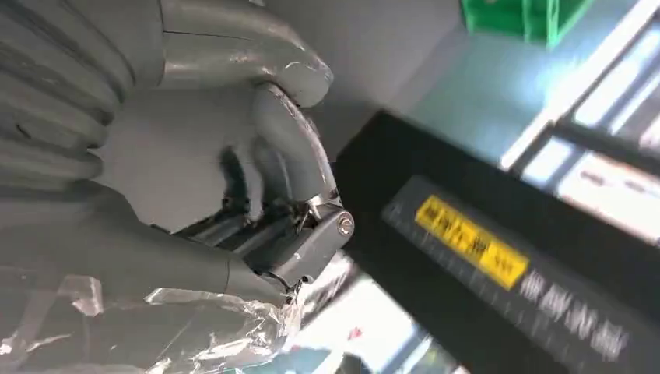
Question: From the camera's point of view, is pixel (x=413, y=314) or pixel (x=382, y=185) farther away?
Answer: pixel (x=382, y=185)

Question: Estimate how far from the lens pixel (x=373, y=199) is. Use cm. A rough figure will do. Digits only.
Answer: 34

